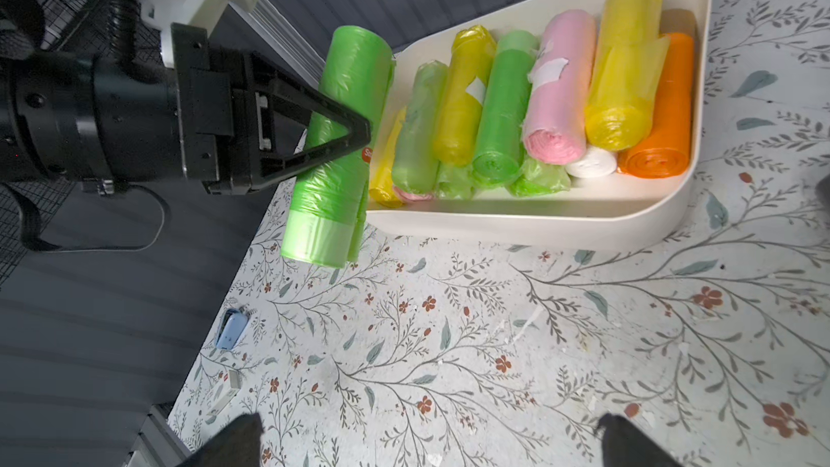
[request] Figure out the distance from the fingertips to the yellow roll at (474,47).
[reply] 378 mm
[request] Figure out the distance from the fingertips to the storage box at (628,218).
[reply] 196 mm
